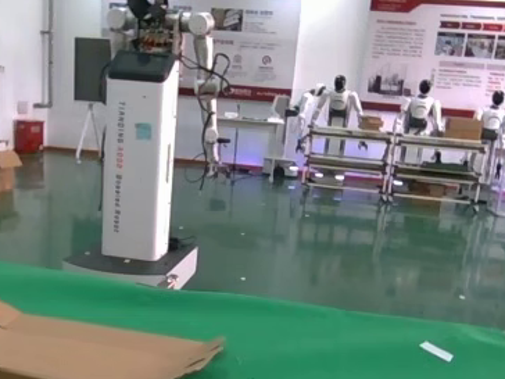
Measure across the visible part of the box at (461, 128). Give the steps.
Real size: about 33.1 cm
Edge pixels: (448, 127), (481, 130)
Apparent size = sqrt((481 - 448)^2 + (130 - 127)^2) = 33 px
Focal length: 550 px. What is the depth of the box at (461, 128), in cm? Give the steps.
Depth = focal length * real size / apparent size = 550 * 33.1 / 33 = 551.7 cm
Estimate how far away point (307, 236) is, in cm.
429.0
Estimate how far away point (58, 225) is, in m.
4.190
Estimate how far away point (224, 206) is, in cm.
508.4
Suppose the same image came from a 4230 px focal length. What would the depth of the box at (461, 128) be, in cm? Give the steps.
Depth = focal length * real size / apparent size = 4230 * 33.1 / 33 = 4242.8 cm
